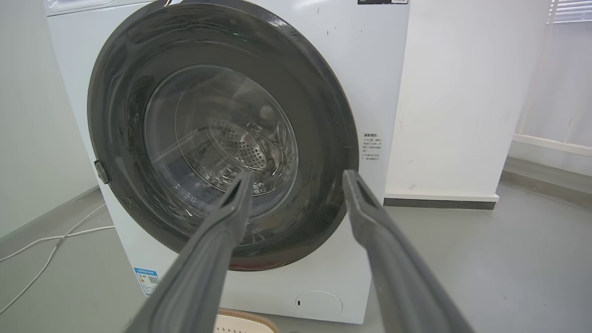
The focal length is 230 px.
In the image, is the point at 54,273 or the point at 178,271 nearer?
the point at 178,271

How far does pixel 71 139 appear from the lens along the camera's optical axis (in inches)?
43.19

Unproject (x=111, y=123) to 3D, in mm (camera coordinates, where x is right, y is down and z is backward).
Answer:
(-342, -77, -419)

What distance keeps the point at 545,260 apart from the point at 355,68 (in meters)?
0.969

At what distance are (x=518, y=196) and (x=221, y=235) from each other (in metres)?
1.511

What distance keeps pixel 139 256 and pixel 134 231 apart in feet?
0.283

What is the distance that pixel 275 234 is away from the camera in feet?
1.493

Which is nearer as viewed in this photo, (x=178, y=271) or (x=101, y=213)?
(x=178, y=271)

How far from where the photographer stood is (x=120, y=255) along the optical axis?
0.862m

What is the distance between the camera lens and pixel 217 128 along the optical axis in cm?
46.0

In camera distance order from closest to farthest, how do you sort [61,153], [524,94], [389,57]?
[389,57], [524,94], [61,153]

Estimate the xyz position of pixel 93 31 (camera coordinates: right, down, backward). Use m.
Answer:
(-0.346, -0.230, -0.378)

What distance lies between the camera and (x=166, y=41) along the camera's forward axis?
13.74 inches

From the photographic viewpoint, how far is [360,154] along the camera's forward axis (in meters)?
0.396

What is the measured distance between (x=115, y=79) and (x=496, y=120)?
116.5 cm

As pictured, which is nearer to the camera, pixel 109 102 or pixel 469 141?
pixel 109 102

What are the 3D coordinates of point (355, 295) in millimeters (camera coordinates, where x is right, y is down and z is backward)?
(145, 309, -537)

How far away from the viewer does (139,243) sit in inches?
22.42

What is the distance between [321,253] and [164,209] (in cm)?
34.9

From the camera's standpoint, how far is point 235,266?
0.489 meters

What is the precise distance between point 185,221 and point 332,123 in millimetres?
376

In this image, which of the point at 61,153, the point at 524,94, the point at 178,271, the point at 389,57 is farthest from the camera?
the point at 61,153

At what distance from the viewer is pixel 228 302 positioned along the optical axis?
2.008 ft
